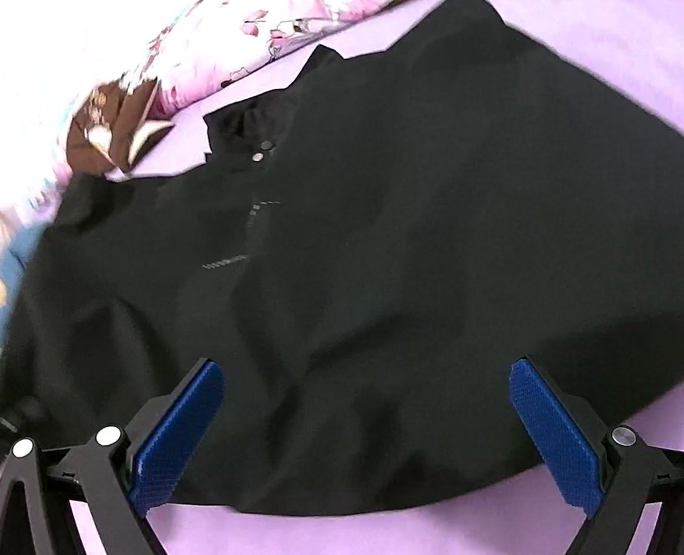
Input: How far into the scene is the garment seen at [433, 223], counting from the camera (meters)? Roughly is fine. Use a full sentence.
Output: In camera coordinates, the garment seen at [433, 223] has a depth of 0.20m.
Input: please estimate depth for the surface at [138, 78]
Use meters. Roughly is fine. Use a full sentence.
Output: The range from the camera to the surface at [138, 78] is 0.79m.
Input: Okay, how far behind the surface at [463, 147] does the surface at [327, 124] sit (meters)? Roughly is fine. Use a full sentence.
Output: Relative to the camera, the surface at [327, 124] is deeper than the surface at [463, 147] by 0.05m.
Input: Which is farther away in this picture, the surface at [280, 267] or the surface at [360, 383]? Use a full sentence.
Output: Comparing how far the surface at [280, 267] and the surface at [360, 383] are from the camera, the farther is the surface at [280, 267].
Input: At what distance from the camera does the surface at [376, 224] appear (meters)? Roughly is fine. Use a full sentence.
Output: The camera is separated from the surface at [376, 224] by 0.23m.
